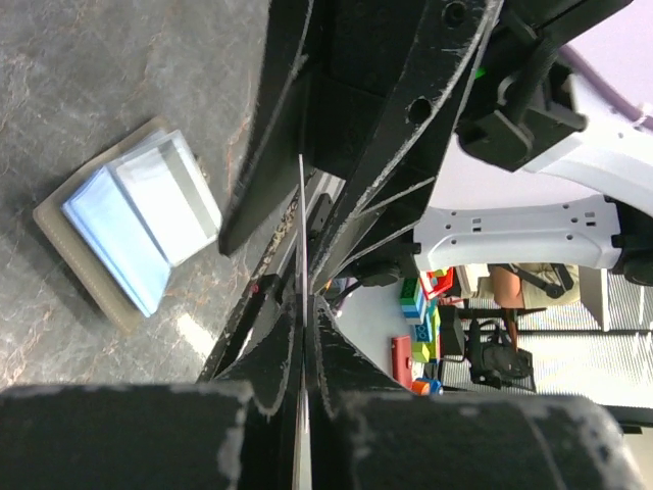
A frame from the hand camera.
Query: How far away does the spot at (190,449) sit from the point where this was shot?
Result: 0.030 m
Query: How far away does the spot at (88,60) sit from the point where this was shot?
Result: 0.313 m
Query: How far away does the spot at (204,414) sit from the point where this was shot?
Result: 0.031 m
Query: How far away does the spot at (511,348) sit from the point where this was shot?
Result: 3.690 m
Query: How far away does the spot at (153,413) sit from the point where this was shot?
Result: 0.031 m
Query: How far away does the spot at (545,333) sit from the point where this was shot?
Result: 4.039 m
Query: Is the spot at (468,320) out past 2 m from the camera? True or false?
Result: true
